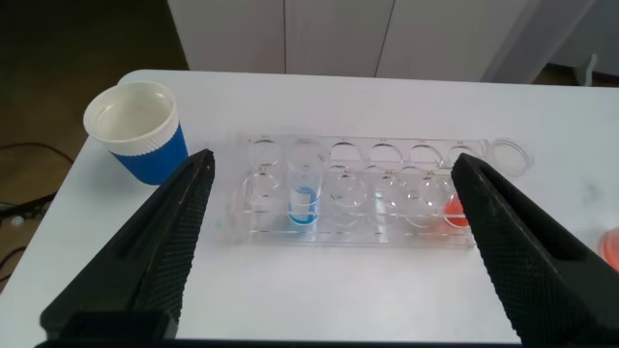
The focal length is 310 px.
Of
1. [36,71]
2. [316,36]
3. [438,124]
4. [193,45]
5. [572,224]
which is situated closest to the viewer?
[572,224]

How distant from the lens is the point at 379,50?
1.272m

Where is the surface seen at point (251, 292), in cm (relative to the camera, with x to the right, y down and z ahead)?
(-4.7, 10.8, 28.1)

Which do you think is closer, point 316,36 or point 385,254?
point 385,254

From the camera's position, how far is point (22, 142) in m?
1.314

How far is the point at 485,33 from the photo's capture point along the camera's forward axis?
953 mm

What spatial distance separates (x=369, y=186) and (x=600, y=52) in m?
1.824

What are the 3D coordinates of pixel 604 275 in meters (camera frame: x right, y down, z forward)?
(0.067, 0.023, 0.069)

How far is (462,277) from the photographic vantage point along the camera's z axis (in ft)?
0.961

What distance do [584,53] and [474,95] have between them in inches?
60.93

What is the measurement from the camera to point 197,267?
0.960ft

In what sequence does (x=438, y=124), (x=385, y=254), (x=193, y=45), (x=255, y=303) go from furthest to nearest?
(x=193, y=45) → (x=438, y=124) → (x=385, y=254) → (x=255, y=303)

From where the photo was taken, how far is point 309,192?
0.261 m

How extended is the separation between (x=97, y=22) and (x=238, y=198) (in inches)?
81.28

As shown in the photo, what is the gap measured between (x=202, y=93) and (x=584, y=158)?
48.7 centimetres

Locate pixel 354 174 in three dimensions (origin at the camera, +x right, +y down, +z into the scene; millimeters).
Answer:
(45, 1, 278)

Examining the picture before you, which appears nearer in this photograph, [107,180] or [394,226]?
[394,226]

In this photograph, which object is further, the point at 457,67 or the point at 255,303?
the point at 457,67

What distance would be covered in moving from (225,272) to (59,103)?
5.337 feet

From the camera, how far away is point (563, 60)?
1.492 meters

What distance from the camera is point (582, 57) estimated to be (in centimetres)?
146.0

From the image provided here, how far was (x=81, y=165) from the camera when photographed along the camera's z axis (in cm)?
35.1

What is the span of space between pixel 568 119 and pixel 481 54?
700 millimetres
